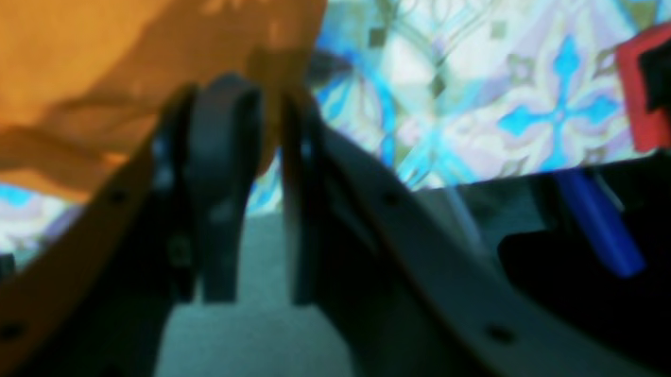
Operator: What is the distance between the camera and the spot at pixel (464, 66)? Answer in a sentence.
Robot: I'd say 8.8 inches.
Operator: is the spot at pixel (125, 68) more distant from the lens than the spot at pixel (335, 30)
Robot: no
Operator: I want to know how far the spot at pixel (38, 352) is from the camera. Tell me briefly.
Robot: Roughly 2.0 inches from the viewpoint.
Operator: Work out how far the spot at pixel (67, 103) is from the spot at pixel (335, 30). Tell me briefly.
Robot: Approximately 4.0 inches.
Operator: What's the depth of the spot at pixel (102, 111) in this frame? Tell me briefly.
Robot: 6.7 inches.
